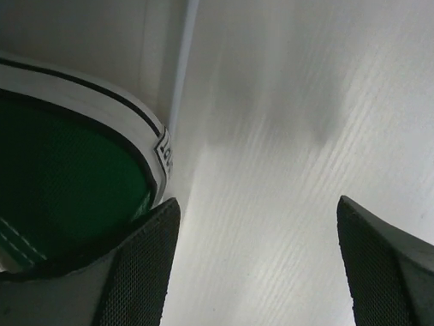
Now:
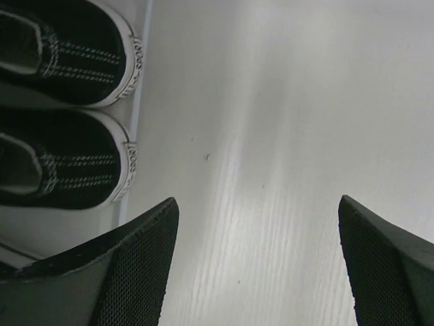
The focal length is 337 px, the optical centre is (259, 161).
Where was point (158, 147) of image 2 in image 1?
out of view
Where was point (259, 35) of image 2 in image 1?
out of view
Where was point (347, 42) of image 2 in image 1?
out of view
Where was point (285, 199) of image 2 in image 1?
out of view
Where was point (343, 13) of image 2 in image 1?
out of view
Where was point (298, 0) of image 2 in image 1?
out of view
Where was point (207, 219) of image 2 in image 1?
out of view
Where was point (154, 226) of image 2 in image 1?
on the gripper
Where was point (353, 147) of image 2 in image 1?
out of view
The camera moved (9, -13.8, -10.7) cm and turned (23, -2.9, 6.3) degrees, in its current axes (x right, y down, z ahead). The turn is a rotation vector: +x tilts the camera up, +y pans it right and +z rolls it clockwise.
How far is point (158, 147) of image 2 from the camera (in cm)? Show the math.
Same point in image 1: out of view, so can't triangulate
Depth ≈ 24.1 cm
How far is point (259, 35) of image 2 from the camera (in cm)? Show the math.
Same point in image 1: out of view, so can't triangulate
Depth ≈ 22.8 cm
